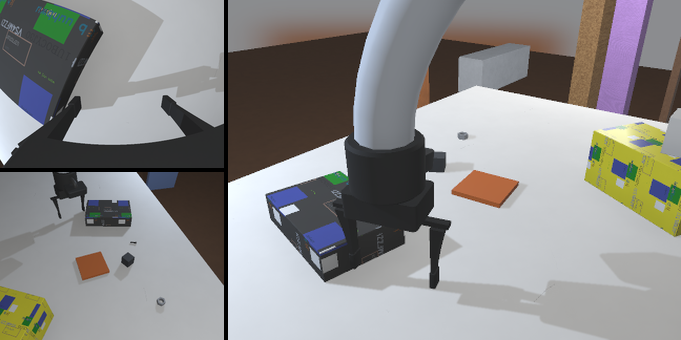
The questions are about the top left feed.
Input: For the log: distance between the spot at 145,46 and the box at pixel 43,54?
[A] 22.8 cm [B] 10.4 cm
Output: B
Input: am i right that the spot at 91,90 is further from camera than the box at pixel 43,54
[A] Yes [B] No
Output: A
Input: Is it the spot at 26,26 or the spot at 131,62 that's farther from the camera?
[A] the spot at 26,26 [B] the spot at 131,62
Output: B
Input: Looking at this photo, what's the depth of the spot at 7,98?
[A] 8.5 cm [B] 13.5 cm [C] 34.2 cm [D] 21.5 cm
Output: B
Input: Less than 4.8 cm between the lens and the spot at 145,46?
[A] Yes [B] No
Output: B
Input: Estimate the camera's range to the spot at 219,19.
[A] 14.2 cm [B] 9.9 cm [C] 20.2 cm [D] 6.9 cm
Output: B
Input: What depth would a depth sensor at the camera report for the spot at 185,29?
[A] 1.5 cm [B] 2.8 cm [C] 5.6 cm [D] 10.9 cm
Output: D
